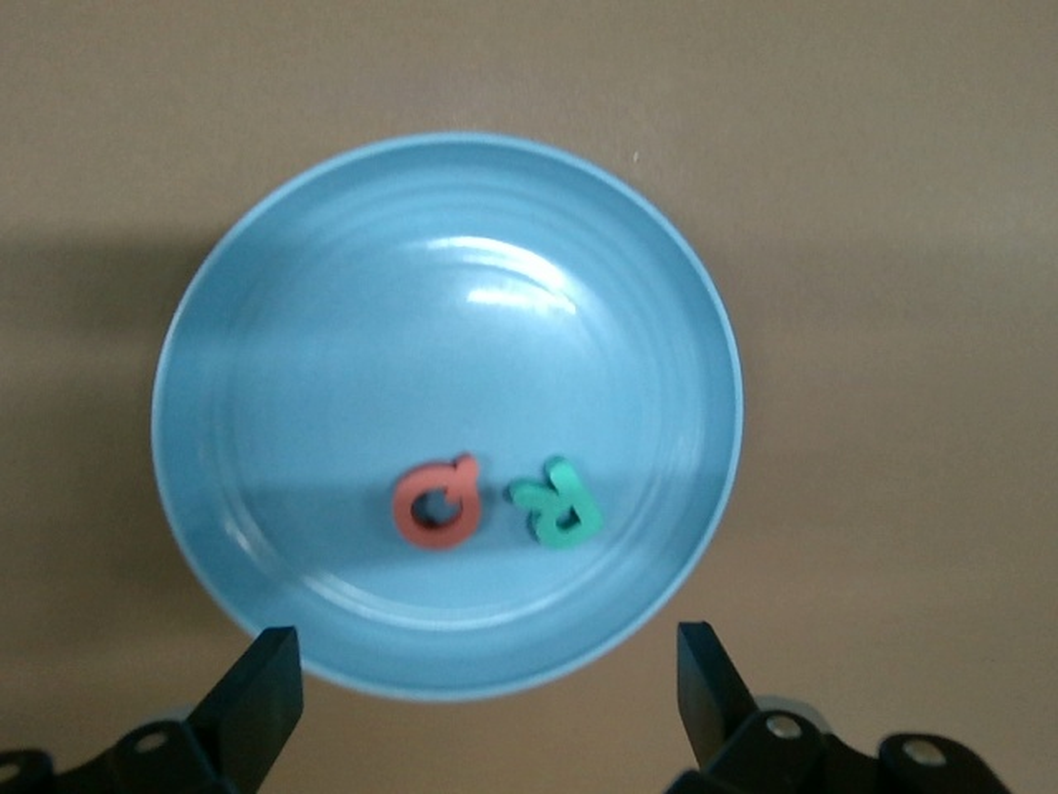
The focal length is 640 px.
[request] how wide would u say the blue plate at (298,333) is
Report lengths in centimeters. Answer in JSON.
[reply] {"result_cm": 19.5}
